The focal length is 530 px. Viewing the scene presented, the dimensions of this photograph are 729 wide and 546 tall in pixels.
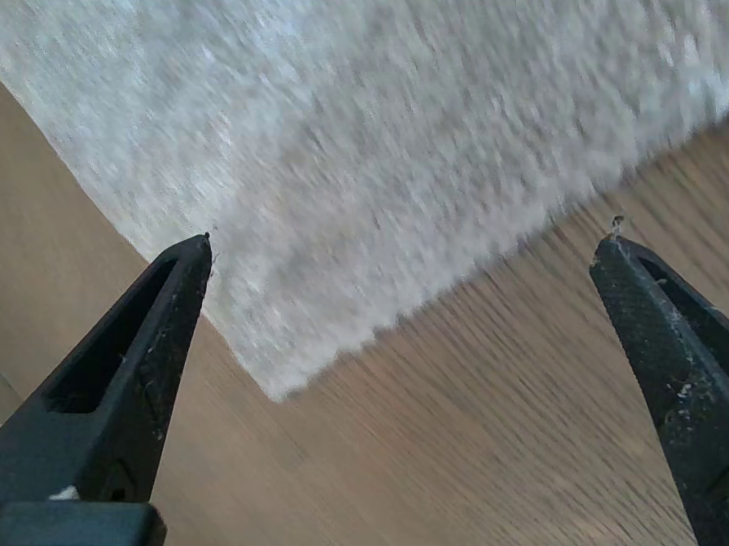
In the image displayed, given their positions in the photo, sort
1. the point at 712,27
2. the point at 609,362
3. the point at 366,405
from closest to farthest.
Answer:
1. the point at 712,27
2. the point at 609,362
3. the point at 366,405

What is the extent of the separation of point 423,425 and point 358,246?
8.9 cm

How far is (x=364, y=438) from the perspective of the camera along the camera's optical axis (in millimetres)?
253

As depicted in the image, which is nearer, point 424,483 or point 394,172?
point 394,172

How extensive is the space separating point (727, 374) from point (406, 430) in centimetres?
16.7

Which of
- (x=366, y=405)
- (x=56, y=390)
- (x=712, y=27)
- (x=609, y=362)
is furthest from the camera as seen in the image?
(x=366, y=405)

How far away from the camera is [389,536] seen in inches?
11.40

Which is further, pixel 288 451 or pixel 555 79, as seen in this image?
pixel 288 451

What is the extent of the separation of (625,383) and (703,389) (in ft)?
0.306

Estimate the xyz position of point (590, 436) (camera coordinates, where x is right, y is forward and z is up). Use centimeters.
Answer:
(7.8, 18.0, -5.7)

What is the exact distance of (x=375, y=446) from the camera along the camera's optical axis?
0.251 m

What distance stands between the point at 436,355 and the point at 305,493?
0.546 feet

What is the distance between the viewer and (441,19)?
0.134m

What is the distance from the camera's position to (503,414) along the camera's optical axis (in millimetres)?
197

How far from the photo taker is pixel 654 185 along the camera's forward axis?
0.423ft

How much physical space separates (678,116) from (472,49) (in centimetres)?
5.1

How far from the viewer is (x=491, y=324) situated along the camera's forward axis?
178 mm

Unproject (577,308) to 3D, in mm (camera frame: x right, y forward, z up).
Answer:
(64, 159, -11)

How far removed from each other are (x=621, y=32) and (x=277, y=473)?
293 millimetres

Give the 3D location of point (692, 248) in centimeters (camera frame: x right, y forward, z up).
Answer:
(8.3, 13.2, 0.6)

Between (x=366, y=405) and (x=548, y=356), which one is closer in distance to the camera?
(x=548, y=356)

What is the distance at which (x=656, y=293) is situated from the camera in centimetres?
9.2

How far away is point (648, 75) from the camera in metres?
0.115
